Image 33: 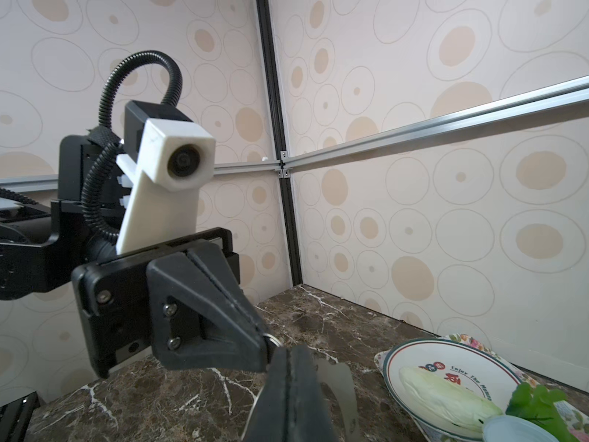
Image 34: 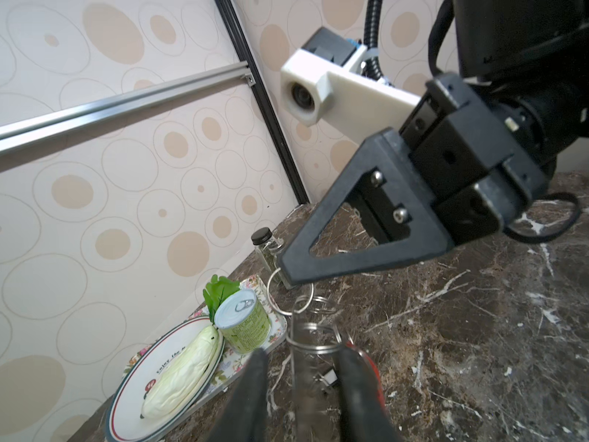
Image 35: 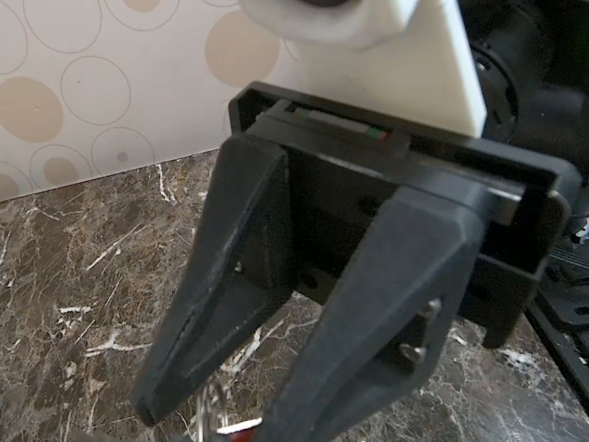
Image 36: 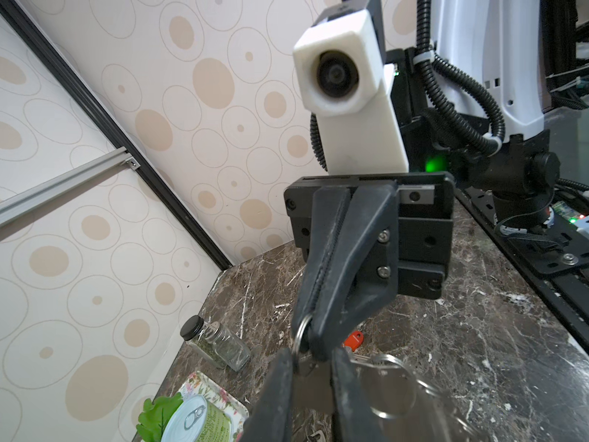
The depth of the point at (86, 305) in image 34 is 47.6 centimetres.
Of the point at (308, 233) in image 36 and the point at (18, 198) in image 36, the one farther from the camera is the point at (18, 198) in image 36.
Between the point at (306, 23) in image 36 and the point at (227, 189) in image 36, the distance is 45.2 centimetres.
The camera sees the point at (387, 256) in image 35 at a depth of 11.4 centimetres.
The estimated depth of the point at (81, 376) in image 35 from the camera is 39.3 centimetres.
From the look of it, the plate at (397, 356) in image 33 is 47.2 centimetres from the camera.
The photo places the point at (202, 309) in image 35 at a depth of 12.0 centimetres.
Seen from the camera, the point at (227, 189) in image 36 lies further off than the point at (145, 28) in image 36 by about 17.8 centimetres.
